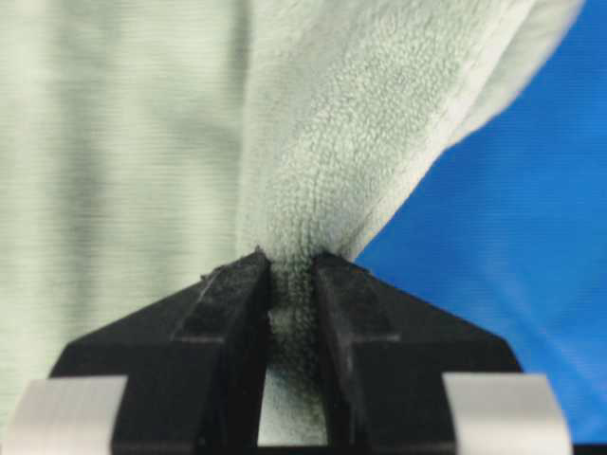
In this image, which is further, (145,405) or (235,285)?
(235,285)

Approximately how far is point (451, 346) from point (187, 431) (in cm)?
3.7

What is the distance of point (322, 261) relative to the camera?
0.448 feet

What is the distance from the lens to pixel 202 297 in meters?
0.109

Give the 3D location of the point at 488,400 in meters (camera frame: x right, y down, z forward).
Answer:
(0.024, 0.021, 0.077)

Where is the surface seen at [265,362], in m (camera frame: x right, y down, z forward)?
(-0.008, 0.028, 0.136)

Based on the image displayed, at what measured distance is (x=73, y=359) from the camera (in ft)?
0.264

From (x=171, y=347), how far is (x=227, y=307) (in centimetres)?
1.9

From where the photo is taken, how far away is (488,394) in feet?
0.250

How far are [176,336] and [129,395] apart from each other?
14mm

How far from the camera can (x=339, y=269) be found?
12.5cm

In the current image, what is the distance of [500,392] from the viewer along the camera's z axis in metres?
0.078

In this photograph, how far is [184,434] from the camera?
72 millimetres

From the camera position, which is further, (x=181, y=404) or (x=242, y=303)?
(x=242, y=303)

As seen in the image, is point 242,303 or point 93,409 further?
point 242,303

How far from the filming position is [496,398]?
77mm

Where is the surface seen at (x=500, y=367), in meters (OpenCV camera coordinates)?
(0.026, 0.017, 0.079)

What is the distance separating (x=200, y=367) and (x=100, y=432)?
0.047 ft

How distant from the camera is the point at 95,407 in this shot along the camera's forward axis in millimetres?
76

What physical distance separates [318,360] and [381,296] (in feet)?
0.098

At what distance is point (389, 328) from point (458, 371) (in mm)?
15
